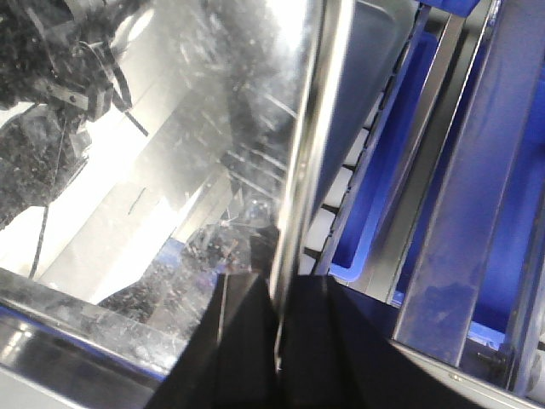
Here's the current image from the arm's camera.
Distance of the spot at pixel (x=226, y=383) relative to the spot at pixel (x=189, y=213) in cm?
19
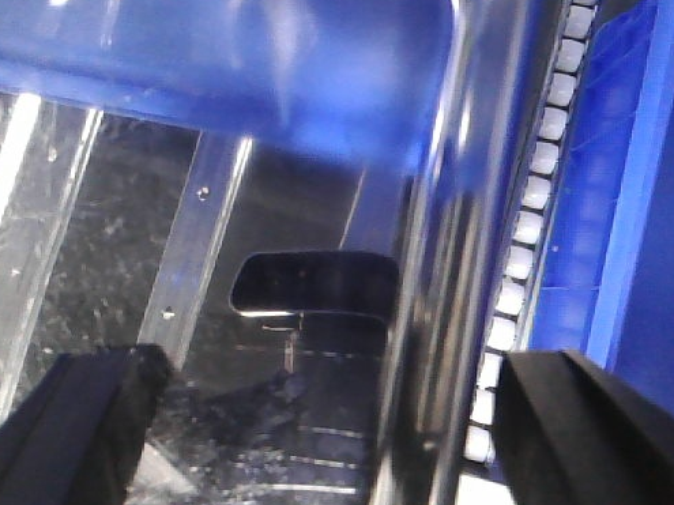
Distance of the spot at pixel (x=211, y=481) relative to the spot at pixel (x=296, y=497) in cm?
2
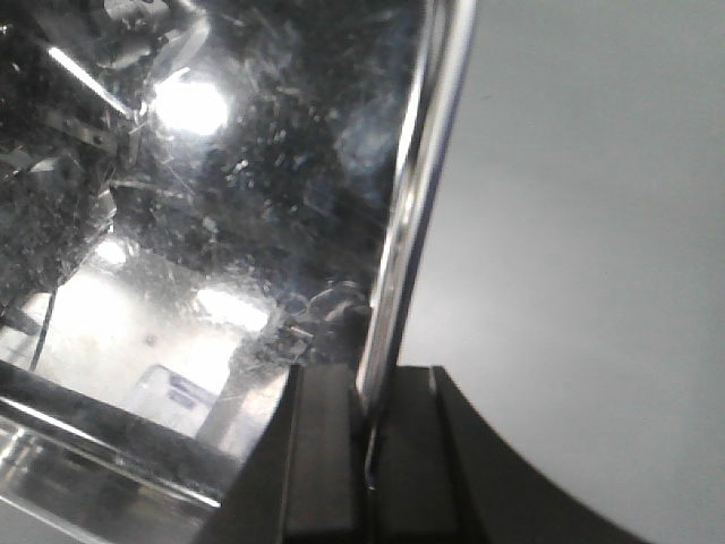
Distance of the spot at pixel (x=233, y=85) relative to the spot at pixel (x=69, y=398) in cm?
14
